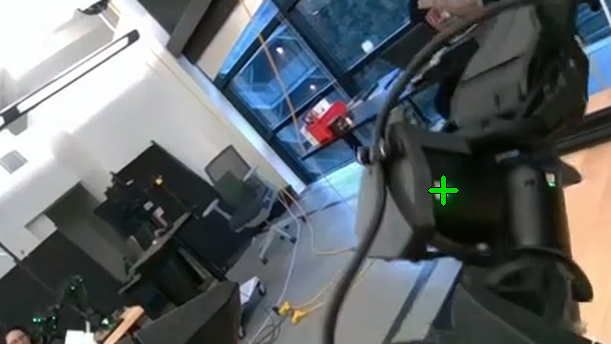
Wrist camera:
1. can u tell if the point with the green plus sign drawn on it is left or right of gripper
Right
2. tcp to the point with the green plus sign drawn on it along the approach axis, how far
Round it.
14 cm
